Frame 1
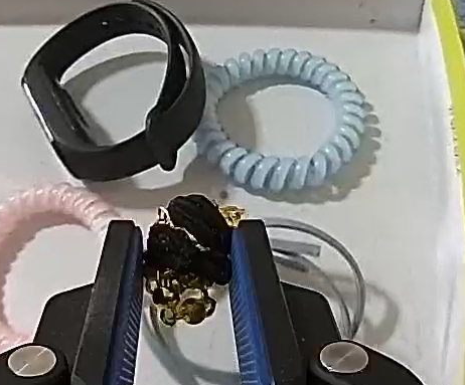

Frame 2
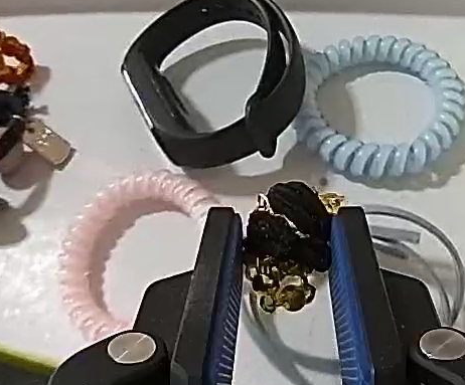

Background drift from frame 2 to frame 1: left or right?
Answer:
left
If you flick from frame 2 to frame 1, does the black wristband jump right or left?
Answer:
left
